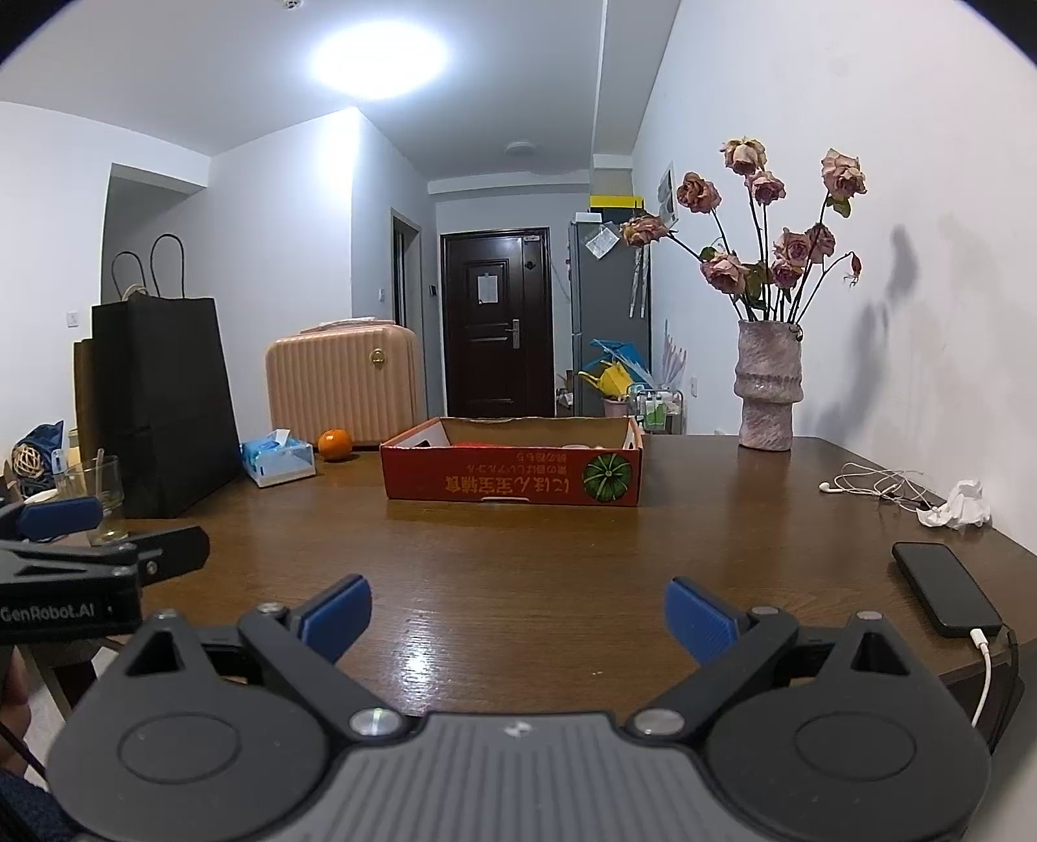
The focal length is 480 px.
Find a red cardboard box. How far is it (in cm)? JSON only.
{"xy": [512, 480], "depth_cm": 58.1}
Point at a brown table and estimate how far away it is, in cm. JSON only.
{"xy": [519, 557], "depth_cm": 44.8}
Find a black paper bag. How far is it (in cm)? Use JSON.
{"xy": [163, 402], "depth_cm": 54.5}
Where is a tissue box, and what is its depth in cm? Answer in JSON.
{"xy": [279, 460], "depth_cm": 70.0}
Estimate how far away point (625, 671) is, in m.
0.28
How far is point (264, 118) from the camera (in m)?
2.40
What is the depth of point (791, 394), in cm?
77.3
